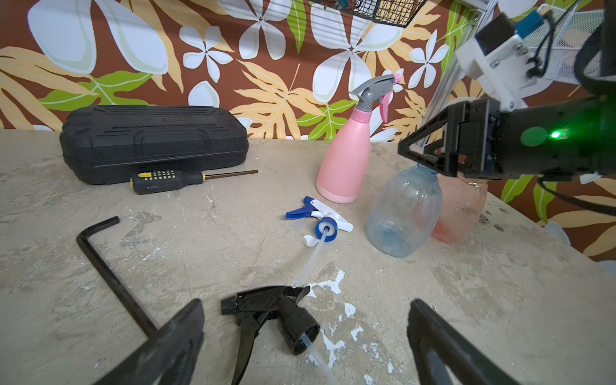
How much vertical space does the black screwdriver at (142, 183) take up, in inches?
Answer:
1.1 inches
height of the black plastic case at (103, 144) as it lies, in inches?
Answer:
2.7 inches
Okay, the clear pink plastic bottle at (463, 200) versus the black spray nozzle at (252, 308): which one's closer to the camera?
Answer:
the black spray nozzle
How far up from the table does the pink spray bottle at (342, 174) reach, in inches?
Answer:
7.4 inches
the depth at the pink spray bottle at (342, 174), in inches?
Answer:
14.5 inches
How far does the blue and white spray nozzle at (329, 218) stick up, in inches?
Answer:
1.2 inches
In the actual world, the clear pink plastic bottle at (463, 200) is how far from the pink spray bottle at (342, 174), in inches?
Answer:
7.5 inches
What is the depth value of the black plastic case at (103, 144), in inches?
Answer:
11.0 inches
